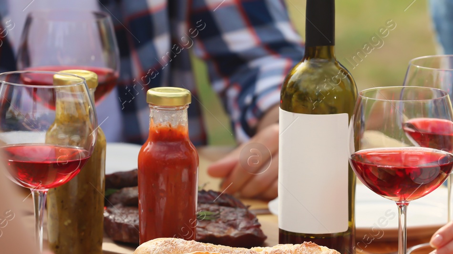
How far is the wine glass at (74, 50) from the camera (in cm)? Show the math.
Edges: (17, 56), (119, 56)
True size ~ 10.6 cm
Size in the image = 119 - 17 = 102 px
Focal length ~ 2300 px
Depth = focal length * true size / size in the image = 2300 * 10.6 / 102 = 239.0 cm
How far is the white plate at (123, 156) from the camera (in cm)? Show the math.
Edges: (105, 158), (137, 158)
True size ~ 3.6 cm
Size in the image = 137 - 105 = 32 px
Depth = focal length * true size / size in the image = 2300 * 3.6 / 32 = 258.8 cm
